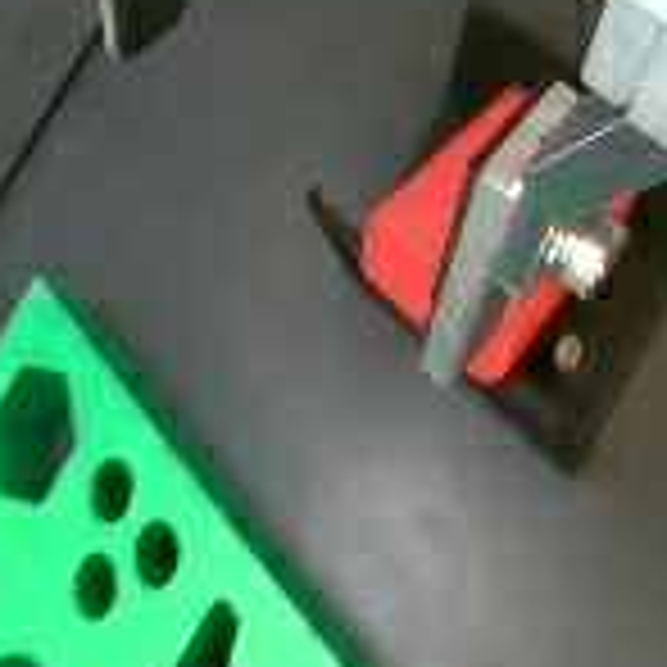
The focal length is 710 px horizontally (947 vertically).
Looking through the camera, point (x=279, y=342) is about thirty-six centimetres away.
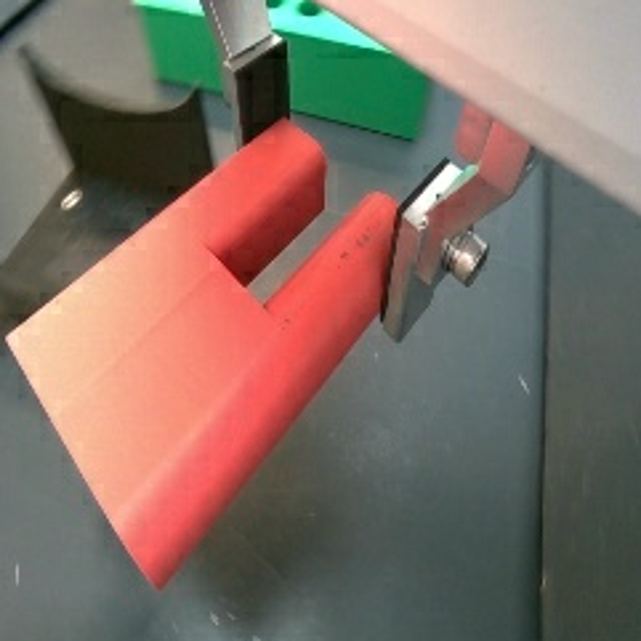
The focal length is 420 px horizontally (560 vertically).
Looking through the camera, point (x=581, y=272) is about twenty-three centimetres away.
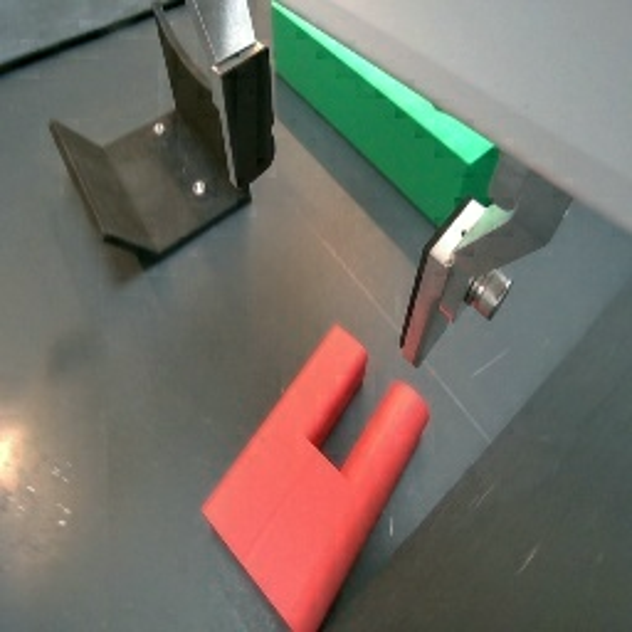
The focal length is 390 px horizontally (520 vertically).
Looking through the camera, point (x=62, y=457) is about twenty-one centimetres away.
